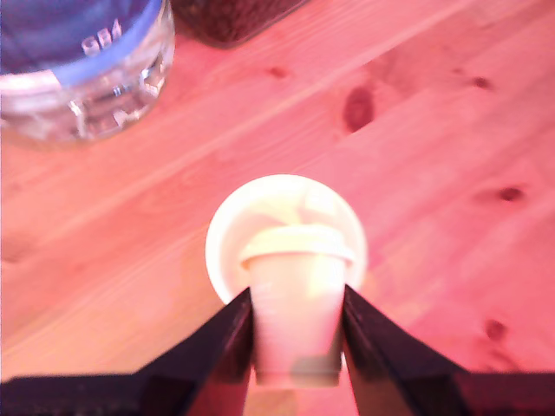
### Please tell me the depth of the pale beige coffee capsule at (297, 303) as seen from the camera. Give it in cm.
Its depth is about 10.3 centimeters.

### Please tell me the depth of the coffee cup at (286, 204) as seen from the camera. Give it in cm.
Its depth is about 20.0 centimeters.

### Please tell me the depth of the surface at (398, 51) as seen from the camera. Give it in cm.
Its depth is about 31.4 centimeters.

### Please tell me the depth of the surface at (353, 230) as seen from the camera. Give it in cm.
Its depth is about 19.9 centimeters.

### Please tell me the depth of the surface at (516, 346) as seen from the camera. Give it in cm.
Its depth is about 24.9 centimeters.

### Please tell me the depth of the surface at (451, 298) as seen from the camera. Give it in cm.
Its depth is about 25.6 centimeters.

